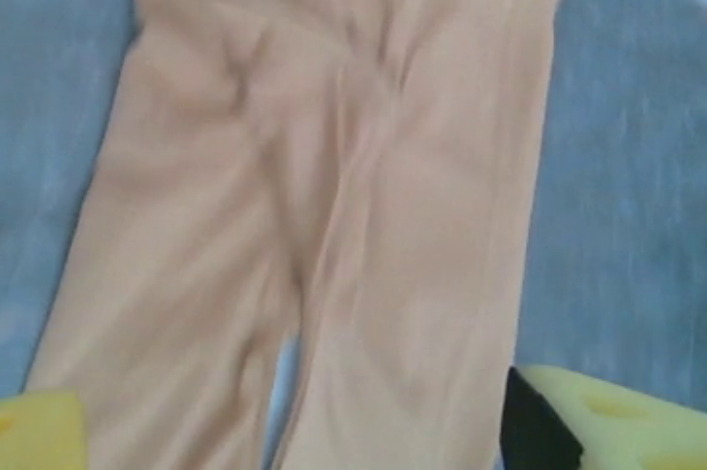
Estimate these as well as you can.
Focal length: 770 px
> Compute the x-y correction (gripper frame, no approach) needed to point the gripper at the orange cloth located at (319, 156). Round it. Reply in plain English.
The gripper should go 1 centimetre to the right and 8 centimetres down.
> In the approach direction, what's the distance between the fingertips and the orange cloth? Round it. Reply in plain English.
21 centimetres more.
